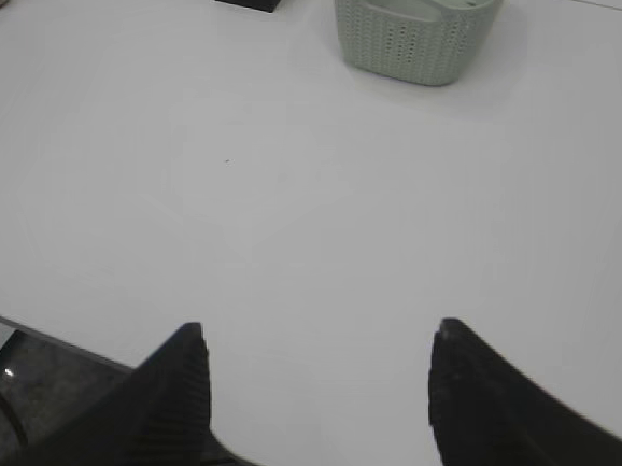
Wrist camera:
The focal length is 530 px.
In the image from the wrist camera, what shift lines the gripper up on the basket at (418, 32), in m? right 0.095 m / up 0.035 m
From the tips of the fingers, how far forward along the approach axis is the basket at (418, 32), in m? ~0.388 m
